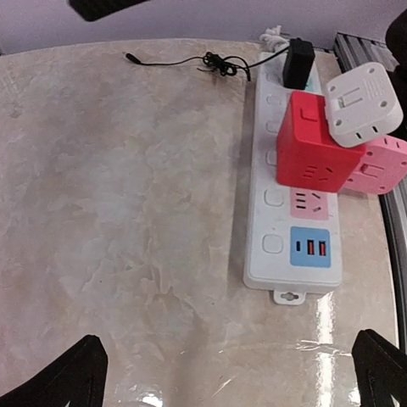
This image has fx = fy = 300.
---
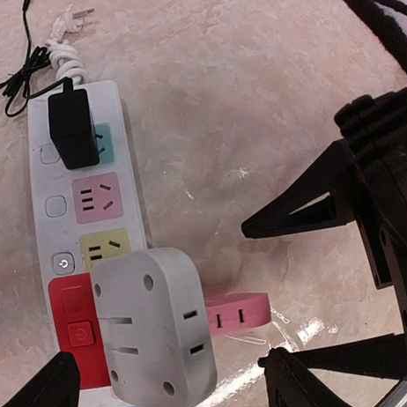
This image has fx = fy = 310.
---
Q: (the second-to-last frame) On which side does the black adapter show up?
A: Right.
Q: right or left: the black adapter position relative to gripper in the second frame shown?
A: Left.
